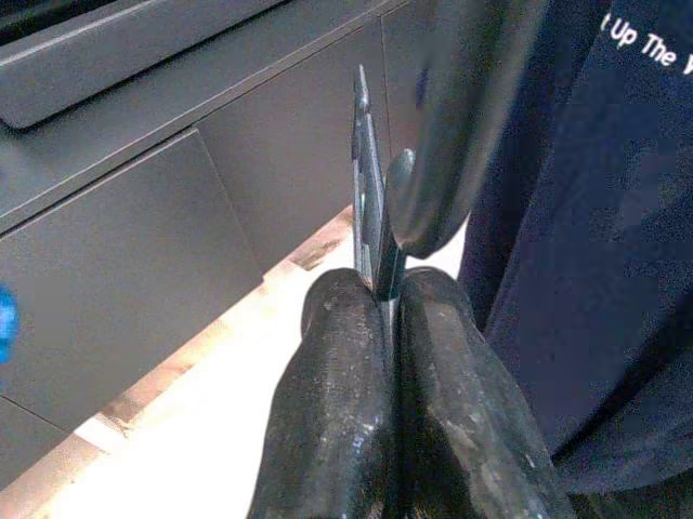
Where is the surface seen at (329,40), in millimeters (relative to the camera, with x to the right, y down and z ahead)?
(-32, -317, 633)

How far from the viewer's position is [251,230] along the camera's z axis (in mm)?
712

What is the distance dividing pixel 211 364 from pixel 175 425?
0.433 ft

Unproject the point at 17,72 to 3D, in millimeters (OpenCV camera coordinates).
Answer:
(-403, -225, 528)

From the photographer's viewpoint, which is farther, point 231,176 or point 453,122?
point 231,176

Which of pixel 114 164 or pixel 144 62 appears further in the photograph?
pixel 144 62

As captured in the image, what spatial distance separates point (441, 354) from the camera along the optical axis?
0.208 feet

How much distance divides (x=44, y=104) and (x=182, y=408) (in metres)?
0.578

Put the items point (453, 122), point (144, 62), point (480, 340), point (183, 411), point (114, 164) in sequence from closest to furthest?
point (453, 122) < point (480, 340) < point (114, 164) < point (144, 62) < point (183, 411)

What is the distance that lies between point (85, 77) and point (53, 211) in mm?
219

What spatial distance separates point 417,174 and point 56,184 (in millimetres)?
524

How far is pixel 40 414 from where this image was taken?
0.594 m

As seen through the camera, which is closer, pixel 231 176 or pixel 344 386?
pixel 344 386

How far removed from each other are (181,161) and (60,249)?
0.172 meters

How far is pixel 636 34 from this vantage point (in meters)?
0.251

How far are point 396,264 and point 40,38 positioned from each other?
0.663 meters

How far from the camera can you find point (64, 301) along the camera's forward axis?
531 mm

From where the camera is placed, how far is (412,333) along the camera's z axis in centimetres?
7.0

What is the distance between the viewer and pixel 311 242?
3.679 feet

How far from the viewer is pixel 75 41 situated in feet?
1.817

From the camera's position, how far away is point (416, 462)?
62 millimetres

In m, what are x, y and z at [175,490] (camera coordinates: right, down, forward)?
(-0.306, 0.403, 0.759)

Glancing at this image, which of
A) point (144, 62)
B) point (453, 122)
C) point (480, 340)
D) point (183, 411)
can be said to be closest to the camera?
point (453, 122)
